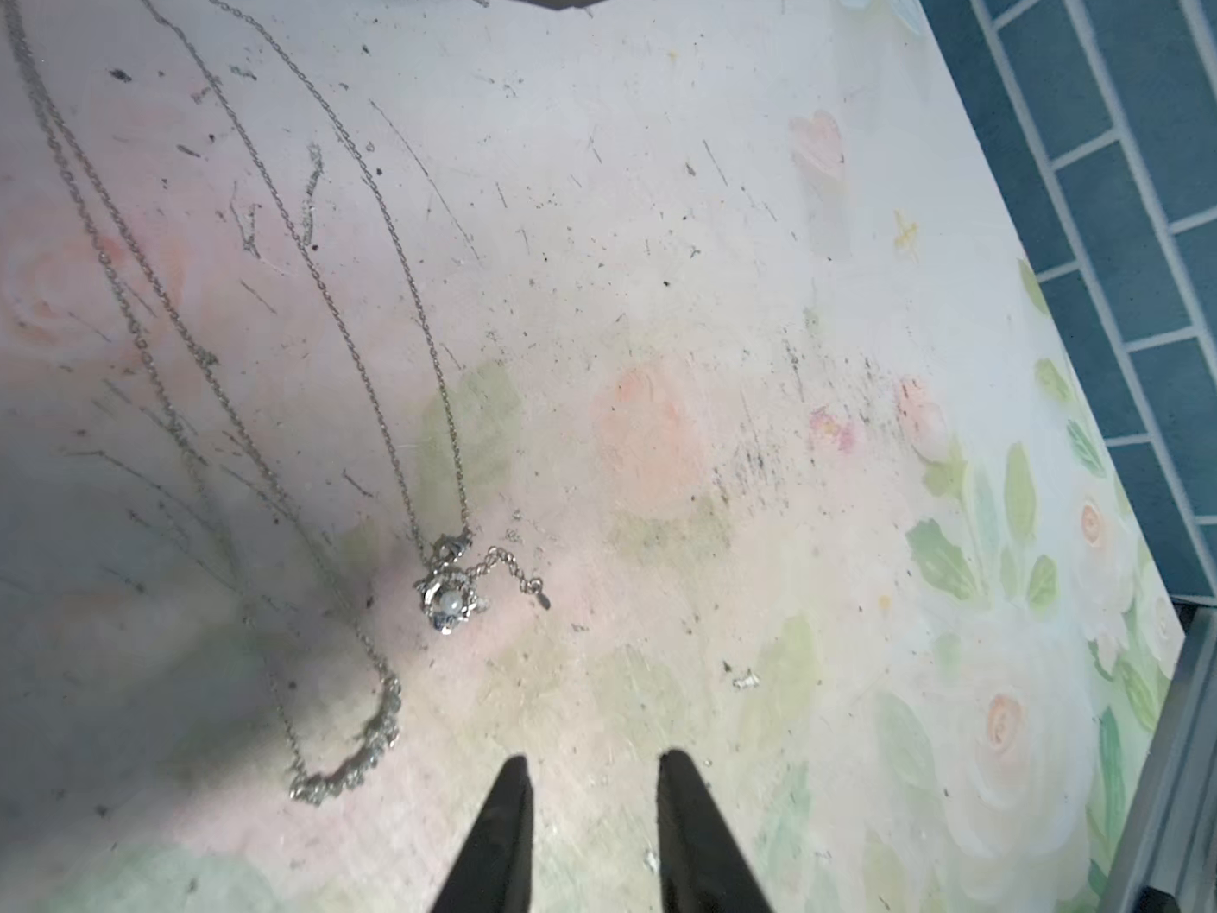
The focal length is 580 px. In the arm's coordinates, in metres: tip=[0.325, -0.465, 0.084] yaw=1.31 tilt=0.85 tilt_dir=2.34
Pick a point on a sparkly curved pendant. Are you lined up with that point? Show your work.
Sparkly curved pendant: pixel (351, 759)
Going straight down, the gripper lands at: (465, 692)
Gap right in the picture ~ -0.027 m
Gap up in the picture ~ -0.012 m
Picture right, in the arm's axes = (cos(yaw), sin(yaw)) = (cos(1.31), sin(1.31)) = (0.258, 0.966)
Picture up, in the arm's axes = (-sin(yaw), cos(yaw)) = (-0.966, 0.258)
Move = gap right * picture right + gap up * picture up = -0.027 * (0.258, 0.966) + (-0.012) * (-0.966, 0.258) = (0.005, -0.029) m
Goal = tip + move = (0.325, -0.465) + (0.005, -0.029) = (0.330, -0.494) m
Distance to move = sqrt(0.005**2 + (-0.029)**2) = 0.029 m
Lined up (within 0.02 m)? 0.029 >= 0.02, so no
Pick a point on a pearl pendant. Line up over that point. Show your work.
Pearl pendant: pixel (445, 596)
Going straight down, the gripper lands at: (465, 692)
Gap right in the picture ~ -0.007 m
Gap up in the picture ~ 0.022 m
Picture right, in the arm's axes = (cos(yaw), sin(yaw)) = (cos(1.31), sin(1.31)) = (0.258, 0.966)
Picture up, in the arm's axes = (-sin(yaw), cos(yaw)) = (-0.966, 0.258)
Move = gap right * picture right + gap up * picture up = -0.007 * (0.258, 0.966) + 0.022 * (-0.966, 0.258) = (-0.023, -0.001) m
Goal = tip + move = (0.325, -0.465) + (-0.023, -0.001) = (0.302, -0.466) m
Distance to move = sqrt((-0.023)**2 + (-0.001)**2) = 0.023 m
Lined up before moving (within 0.02 m)? 0.023 >= 0.02, so no
